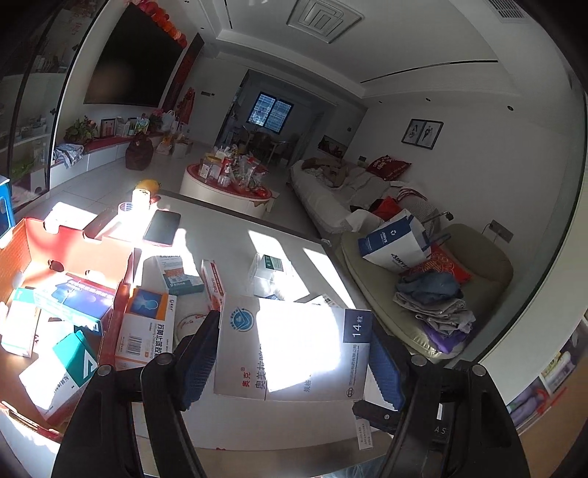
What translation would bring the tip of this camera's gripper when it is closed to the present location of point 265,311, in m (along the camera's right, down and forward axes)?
(-0.010, -0.010, -0.037)

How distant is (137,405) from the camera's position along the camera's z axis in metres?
0.175

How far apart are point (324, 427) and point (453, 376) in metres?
0.294

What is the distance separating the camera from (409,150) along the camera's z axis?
251.4cm

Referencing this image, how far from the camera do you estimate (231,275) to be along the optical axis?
48.2 cm

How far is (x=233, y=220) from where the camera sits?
2.341 ft

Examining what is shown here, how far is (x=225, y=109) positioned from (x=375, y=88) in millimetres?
3369

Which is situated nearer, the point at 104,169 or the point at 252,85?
the point at 104,169

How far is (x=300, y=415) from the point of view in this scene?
0.272 m

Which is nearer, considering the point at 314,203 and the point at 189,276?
the point at 189,276

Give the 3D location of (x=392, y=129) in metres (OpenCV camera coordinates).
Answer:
(1.619, -1.985, 2.937)

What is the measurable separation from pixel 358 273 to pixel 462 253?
0.881 m

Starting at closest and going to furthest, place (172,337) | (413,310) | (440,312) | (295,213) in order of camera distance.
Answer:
(172,337)
(440,312)
(413,310)
(295,213)

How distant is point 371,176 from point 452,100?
1.625 meters

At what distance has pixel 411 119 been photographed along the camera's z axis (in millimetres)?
2533

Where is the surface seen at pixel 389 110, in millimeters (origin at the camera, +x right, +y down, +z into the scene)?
(1714, -2489, 3071)

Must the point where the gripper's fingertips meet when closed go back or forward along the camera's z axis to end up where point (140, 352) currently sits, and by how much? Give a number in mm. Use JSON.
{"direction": "forward", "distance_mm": 90}

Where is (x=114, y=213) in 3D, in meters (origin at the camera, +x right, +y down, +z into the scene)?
(-0.458, -0.104, 0.449)

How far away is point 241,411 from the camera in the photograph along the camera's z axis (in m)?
0.245

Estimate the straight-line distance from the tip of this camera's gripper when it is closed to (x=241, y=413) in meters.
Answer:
0.220

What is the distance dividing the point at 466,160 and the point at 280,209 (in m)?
2.305

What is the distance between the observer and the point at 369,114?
3.708m

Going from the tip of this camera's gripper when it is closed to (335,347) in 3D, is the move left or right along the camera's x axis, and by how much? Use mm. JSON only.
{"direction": "right", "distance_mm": 20}

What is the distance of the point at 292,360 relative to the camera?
0.087 meters

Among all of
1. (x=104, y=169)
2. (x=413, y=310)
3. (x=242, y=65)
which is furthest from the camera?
(x=242, y=65)

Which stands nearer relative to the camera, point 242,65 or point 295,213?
point 295,213

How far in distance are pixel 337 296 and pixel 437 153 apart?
8.222ft
